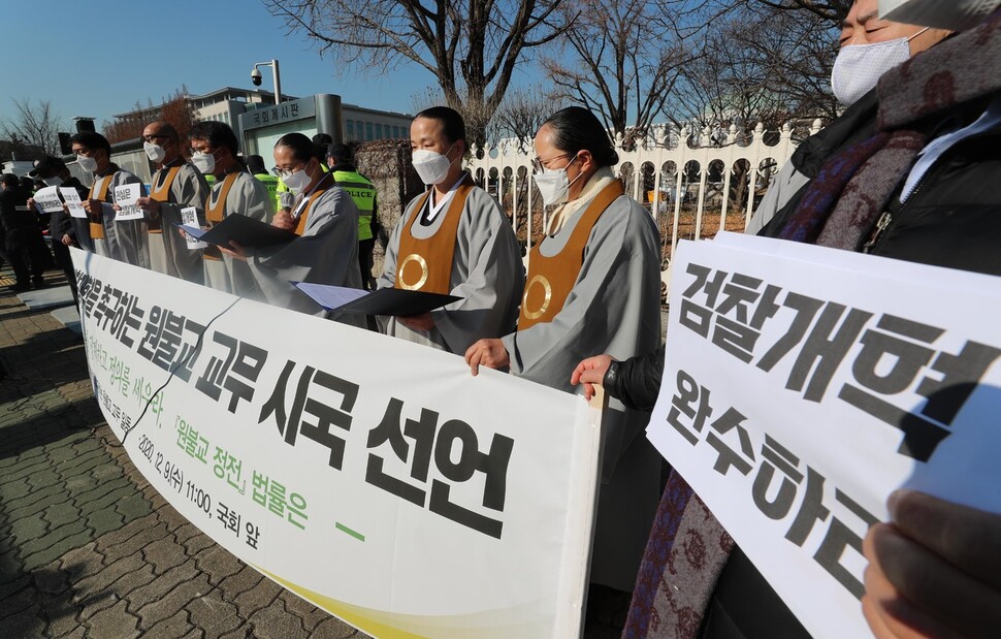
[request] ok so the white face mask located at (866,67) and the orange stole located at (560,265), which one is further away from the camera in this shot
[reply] the orange stole
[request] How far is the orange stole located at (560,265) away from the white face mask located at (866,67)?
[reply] roughly 649 millimetres
